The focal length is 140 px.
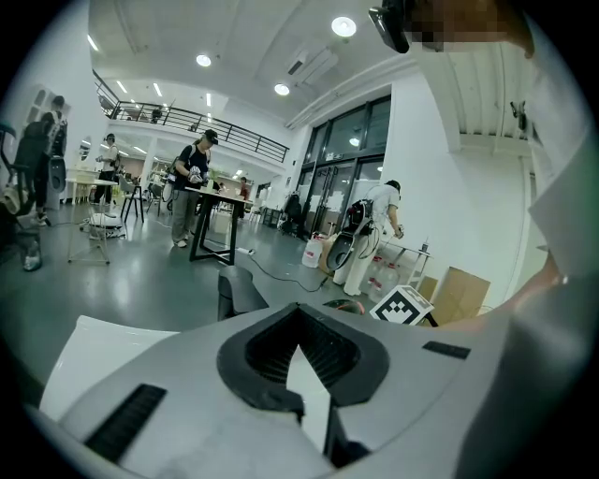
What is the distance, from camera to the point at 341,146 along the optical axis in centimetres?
388.7

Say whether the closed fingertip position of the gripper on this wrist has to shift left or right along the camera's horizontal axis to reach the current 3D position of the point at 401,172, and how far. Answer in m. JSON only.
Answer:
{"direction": "right", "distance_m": 1.820}

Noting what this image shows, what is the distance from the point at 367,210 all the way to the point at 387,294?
43.23 inches

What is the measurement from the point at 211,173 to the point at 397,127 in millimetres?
3337

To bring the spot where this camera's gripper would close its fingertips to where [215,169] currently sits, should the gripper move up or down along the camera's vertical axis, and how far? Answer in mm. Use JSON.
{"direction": "up", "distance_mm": 675}

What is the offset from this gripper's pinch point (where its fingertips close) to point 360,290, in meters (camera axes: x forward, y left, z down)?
(1.675, -0.891, 0.753)

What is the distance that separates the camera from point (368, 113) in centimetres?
302.4

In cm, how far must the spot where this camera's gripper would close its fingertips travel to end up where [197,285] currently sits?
127.8

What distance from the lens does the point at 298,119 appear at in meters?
5.035

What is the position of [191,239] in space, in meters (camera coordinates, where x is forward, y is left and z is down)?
(1.854, 1.609, 0.106)

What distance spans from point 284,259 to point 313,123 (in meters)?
5.593

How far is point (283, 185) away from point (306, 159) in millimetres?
1460

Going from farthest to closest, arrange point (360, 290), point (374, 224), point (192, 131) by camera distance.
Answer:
1. point (192, 131)
2. point (360, 290)
3. point (374, 224)

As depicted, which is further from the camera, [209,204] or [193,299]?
[209,204]

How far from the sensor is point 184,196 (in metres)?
1.468

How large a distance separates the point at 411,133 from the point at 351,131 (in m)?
2.225

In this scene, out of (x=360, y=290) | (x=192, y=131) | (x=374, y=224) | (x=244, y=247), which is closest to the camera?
(x=374, y=224)

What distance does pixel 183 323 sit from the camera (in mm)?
615

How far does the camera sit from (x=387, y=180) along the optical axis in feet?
7.219

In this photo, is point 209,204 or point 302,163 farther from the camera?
point 302,163

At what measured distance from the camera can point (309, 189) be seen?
4.688 meters

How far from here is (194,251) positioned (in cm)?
130.5

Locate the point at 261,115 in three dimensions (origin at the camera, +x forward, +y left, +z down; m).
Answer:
(5.017, 1.541, -5.196)

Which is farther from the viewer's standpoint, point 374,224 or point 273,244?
point 273,244

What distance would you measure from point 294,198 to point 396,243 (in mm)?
3387

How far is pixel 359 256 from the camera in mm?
1553

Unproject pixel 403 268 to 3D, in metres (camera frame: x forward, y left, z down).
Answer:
(1.578, -1.433, 0.481)
